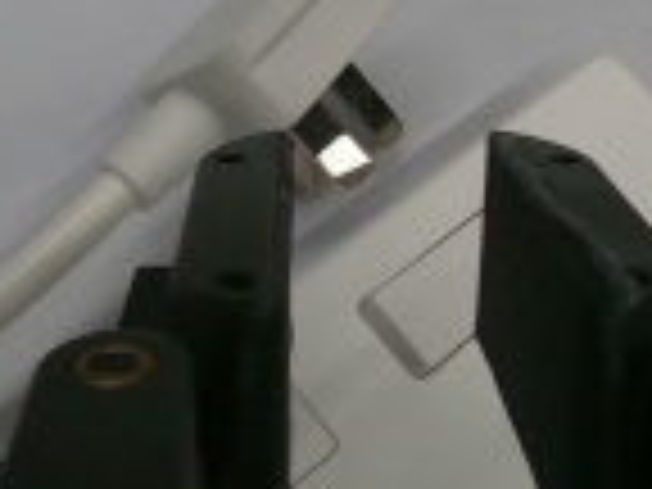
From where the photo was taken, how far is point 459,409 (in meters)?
0.138

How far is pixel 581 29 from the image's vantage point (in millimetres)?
192

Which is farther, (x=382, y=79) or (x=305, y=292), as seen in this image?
(x=382, y=79)

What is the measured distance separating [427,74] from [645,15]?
0.157ft

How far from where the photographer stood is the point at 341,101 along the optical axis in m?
0.168

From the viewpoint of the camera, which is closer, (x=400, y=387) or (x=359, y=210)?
(x=400, y=387)

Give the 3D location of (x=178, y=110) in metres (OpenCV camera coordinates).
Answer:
(-0.022, -0.020, 0.146)

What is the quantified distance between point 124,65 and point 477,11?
2.70 inches

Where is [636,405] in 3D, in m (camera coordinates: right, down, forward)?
(0.025, 0.013, 0.081)

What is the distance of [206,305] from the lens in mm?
80

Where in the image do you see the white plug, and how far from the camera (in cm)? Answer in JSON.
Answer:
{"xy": [282, 47], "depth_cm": 14.4}

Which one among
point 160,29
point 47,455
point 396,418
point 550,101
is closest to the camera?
point 47,455

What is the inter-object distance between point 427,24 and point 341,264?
65 mm

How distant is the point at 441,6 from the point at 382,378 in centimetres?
8.3

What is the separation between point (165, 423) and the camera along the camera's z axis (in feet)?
0.226

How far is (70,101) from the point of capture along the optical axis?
0.174 m

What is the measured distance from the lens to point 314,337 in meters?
0.139

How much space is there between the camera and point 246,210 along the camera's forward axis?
0.093 metres
